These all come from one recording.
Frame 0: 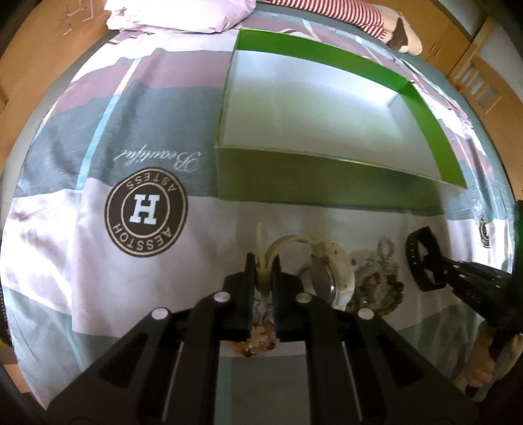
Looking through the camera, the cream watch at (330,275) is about 0.101 m away.
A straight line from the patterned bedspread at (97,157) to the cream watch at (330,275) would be 0.220 m long.
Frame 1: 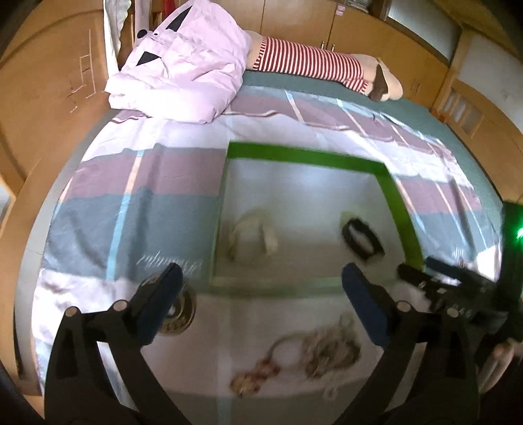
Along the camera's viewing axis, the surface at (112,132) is 0.393 m out.
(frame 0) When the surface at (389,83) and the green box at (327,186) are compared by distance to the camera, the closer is the green box at (327,186).
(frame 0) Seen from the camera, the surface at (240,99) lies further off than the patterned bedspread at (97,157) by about 0.072 m.
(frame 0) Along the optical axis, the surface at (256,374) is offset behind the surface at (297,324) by 0.057 m.
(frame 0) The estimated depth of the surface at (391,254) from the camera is 0.176 m.
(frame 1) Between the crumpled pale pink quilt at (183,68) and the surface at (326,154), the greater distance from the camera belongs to the crumpled pale pink quilt at (183,68).
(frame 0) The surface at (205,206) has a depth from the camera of 0.165 m.
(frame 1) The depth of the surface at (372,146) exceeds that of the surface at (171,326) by 0.280 m.
